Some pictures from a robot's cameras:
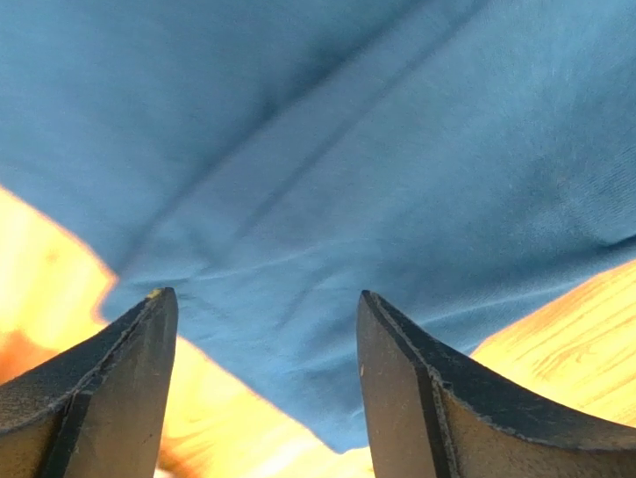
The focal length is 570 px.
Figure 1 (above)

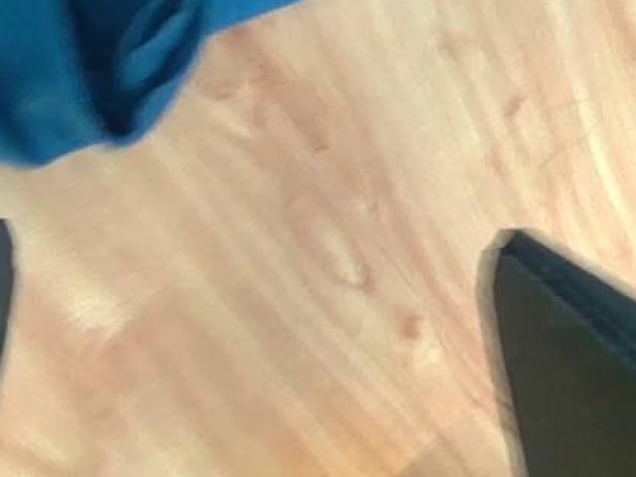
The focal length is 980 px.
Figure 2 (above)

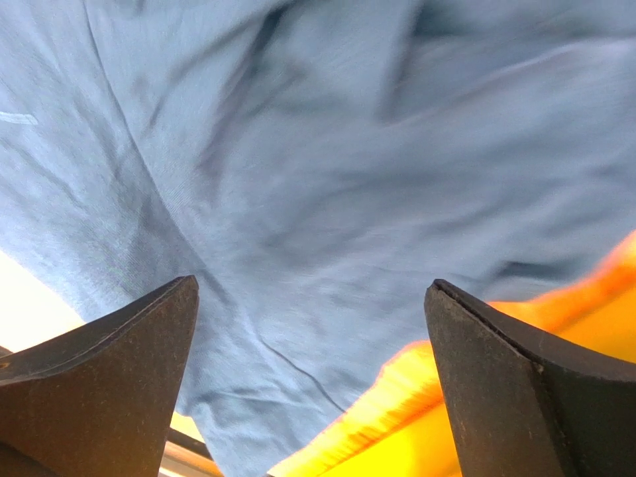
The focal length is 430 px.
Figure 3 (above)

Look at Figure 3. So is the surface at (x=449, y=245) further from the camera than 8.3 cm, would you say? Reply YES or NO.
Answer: YES
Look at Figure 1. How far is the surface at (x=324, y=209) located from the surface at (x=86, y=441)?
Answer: 11.7 cm
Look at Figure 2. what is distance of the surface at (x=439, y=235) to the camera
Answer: I'd say 34.0 cm.
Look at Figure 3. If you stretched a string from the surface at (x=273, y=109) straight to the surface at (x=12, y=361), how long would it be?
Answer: About 11.6 cm, straight-line.
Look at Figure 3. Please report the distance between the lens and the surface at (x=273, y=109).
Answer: Roughly 15.9 cm.
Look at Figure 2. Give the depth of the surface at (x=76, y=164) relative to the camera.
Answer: The depth is 25.9 cm.
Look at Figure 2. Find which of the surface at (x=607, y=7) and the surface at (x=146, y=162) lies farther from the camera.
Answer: Probably the surface at (x=607, y=7).
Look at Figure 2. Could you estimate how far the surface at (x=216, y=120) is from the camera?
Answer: It's 27.8 cm away.
